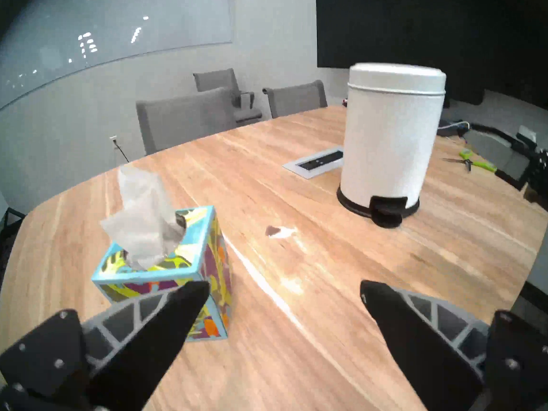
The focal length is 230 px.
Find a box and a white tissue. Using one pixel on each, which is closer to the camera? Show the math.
Box: pixel (200, 258), depth ≈ 21.9 cm
White tissue: pixel (146, 230), depth ≈ 19.7 cm
Comparison: 19.7 < 21.9
Answer: white tissue
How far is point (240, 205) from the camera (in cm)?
52.3
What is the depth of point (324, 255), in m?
0.389
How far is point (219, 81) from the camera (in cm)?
231.0
